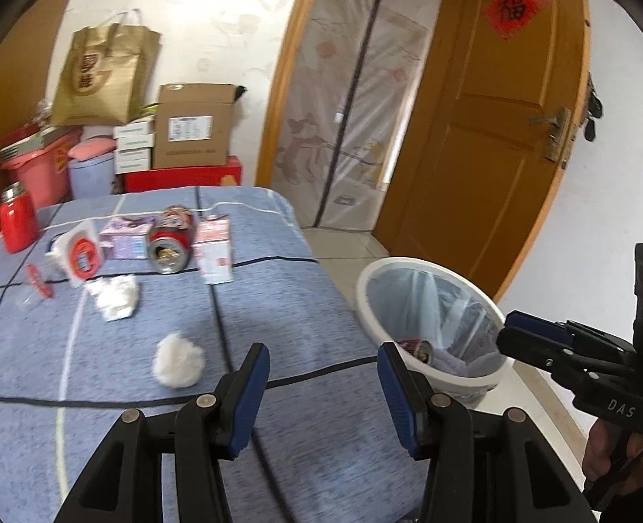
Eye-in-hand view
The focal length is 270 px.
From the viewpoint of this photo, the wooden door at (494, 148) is 74.5 centimeters away.
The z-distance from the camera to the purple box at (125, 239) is 25.8 centimeters.
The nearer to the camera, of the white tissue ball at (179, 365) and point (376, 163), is the white tissue ball at (179, 365).
